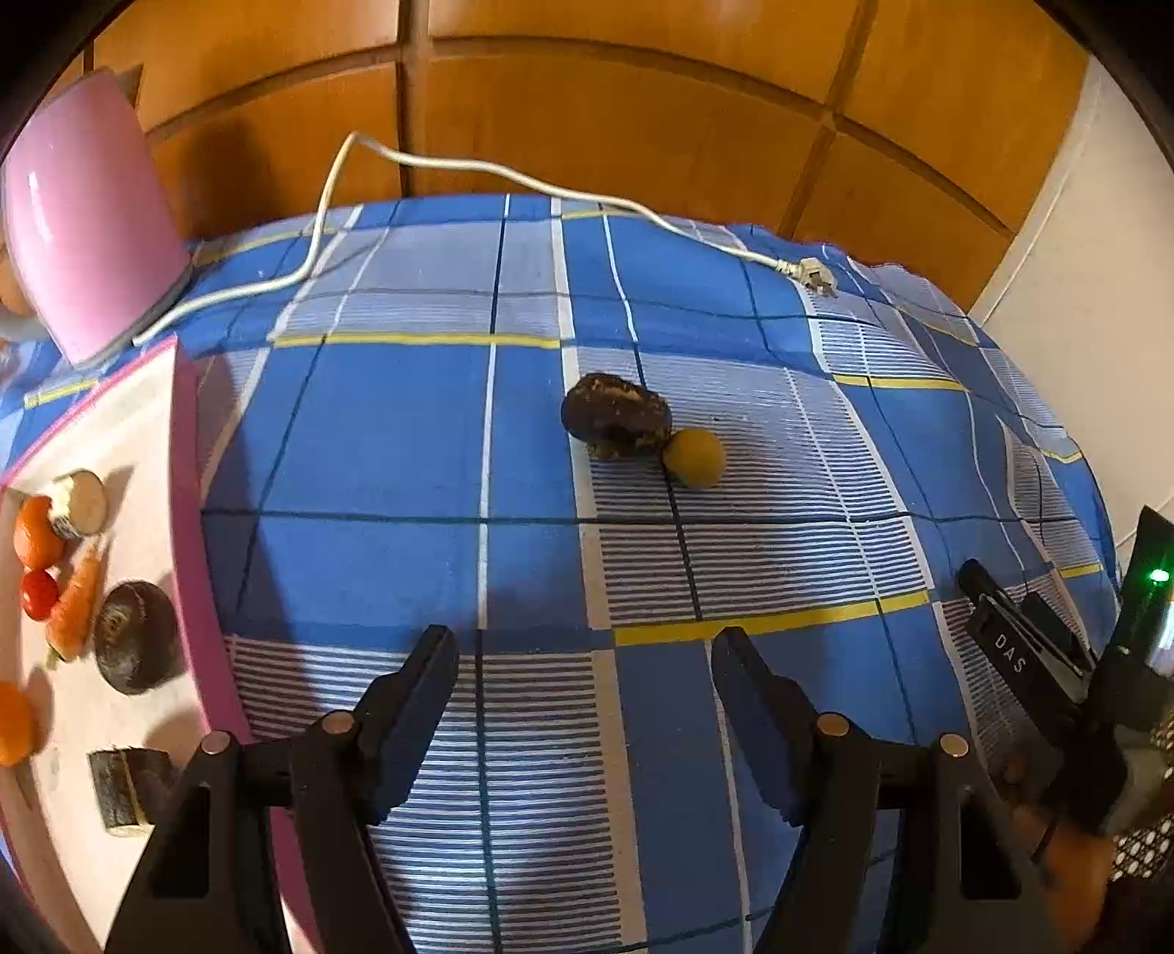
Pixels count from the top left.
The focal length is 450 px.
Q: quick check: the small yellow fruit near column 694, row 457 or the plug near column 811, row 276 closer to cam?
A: small yellow fruit
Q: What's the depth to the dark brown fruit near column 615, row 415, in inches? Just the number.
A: 6.7
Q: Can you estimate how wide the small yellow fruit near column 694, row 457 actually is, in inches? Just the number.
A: 1.1
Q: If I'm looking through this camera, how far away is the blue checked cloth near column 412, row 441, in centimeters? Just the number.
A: 18.1
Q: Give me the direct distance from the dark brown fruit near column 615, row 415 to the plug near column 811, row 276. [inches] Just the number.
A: 10.5
